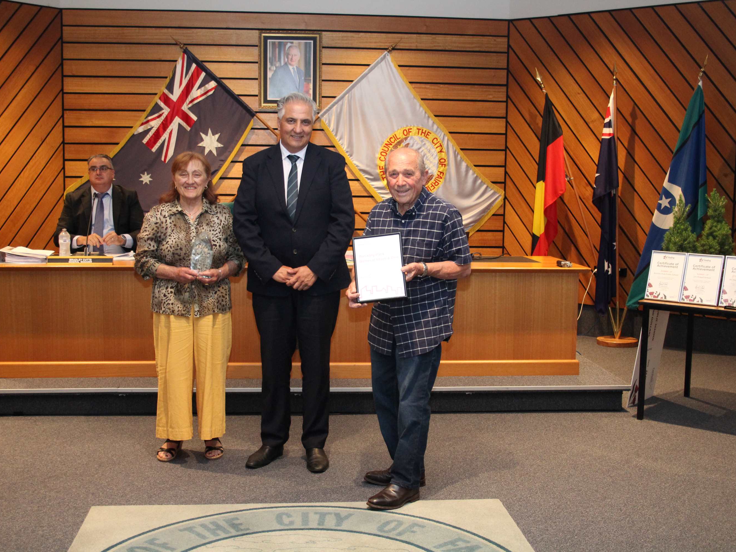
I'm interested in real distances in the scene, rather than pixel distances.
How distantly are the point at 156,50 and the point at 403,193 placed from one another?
4693 millimetres

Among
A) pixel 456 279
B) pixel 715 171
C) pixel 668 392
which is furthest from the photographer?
pixel 715 171

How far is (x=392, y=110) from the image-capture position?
22.3 feet

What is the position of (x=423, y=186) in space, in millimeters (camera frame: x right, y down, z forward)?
(231, -374, 2923)

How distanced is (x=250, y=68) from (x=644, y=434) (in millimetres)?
4759

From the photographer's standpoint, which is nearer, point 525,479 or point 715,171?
point 525,479

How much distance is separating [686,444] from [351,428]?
5.93ft

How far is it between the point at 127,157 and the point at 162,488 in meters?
4.24

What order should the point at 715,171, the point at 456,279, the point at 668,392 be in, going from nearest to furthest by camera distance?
1. the point at 456,279
2. the point at 668,392
3. the point at 715,171

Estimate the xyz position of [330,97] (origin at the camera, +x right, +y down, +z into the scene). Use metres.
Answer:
(-0.37, -1.73, 6.79)

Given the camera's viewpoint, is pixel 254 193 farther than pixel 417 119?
No

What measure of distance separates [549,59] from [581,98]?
0.50 meters

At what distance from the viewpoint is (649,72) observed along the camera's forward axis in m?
6.27

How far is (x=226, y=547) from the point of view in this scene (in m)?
2.54

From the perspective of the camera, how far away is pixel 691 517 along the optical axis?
2.90m

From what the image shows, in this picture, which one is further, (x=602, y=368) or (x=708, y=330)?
(x=708, y=330)

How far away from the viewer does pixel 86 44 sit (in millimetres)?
6559

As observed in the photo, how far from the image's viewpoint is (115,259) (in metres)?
4.34

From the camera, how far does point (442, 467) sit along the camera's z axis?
11.1ft

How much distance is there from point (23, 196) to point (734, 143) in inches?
250

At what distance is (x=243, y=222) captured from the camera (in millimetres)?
3282

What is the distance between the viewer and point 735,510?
9.78 ft

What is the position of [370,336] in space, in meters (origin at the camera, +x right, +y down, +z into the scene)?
(0.01, 0.26, 3.03)
